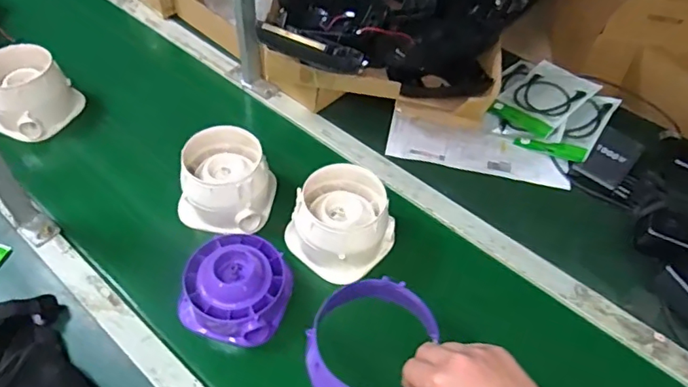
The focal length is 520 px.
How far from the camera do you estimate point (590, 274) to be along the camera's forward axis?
2.448ft

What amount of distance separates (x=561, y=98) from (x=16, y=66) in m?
0.910

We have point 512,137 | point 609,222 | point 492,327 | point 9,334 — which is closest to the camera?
point 9,334

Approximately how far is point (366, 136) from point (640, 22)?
1.362 metres

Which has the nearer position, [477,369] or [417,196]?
[477,369]

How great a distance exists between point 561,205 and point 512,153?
0.386 ft

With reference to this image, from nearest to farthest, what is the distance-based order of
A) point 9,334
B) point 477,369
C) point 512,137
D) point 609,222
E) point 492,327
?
1. point 477,369
2. point 9,334
3. point 609,222
4. point 512,137
5. point 492,327

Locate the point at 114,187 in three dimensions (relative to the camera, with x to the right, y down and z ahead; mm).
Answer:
(-391, -10, 874)

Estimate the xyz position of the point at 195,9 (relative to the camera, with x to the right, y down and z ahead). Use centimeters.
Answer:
(-30.2, -37.4, 104.1)

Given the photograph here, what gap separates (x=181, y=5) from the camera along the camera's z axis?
40.58 inches

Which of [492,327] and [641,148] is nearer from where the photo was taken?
[641,148]

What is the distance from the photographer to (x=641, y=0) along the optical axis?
171.0 cm

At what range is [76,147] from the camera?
2.866ft

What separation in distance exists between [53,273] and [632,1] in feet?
5.961

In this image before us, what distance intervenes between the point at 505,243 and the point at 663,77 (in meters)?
0.901

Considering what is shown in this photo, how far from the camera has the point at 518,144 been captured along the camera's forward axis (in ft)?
2.896

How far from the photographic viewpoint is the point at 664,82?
1352mm

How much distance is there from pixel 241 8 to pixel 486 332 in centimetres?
92.0

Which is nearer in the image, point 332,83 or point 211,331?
point 211,331

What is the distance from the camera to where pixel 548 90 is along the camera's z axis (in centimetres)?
92.7

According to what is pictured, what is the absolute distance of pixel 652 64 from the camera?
137.5cm

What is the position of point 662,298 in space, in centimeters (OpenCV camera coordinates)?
(42.1, 13.8, 71.5)

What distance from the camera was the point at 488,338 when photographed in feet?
4.147
